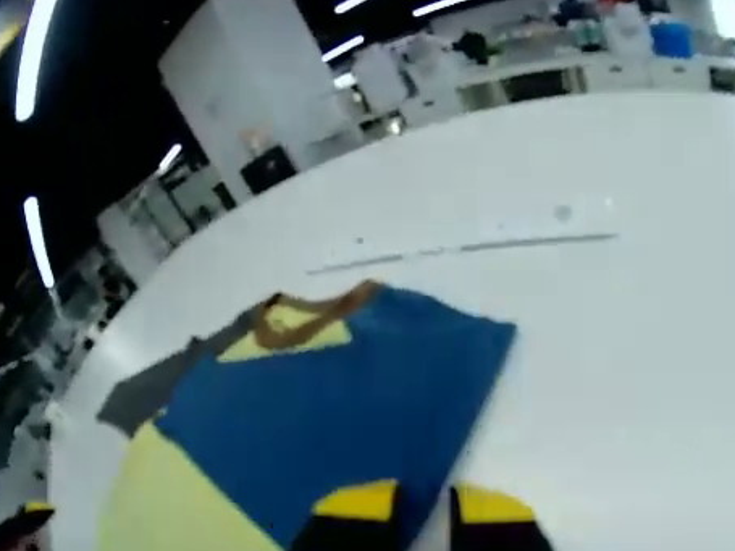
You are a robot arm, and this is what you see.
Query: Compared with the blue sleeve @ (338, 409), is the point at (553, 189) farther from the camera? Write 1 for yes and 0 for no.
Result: 1
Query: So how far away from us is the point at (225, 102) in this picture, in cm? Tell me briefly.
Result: The depth of the point at (225, 102) is 247.9 centimetres.
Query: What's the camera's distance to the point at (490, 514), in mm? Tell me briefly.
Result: The camera sees the point at (490, 514) at a depth of 75 millimetres.
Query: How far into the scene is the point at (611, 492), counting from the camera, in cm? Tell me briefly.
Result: The point at (611, 492) appears at a camera distance of 8.3 centimetres.
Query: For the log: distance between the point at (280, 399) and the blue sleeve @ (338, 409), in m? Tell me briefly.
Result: The point at (280, 399) and the blue sleeve @ (338, 409) sit about 0.055 metres from each other.
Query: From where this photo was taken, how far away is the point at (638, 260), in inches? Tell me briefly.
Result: The point at (638, 260) appears at a camera distance of 6.5 inches.
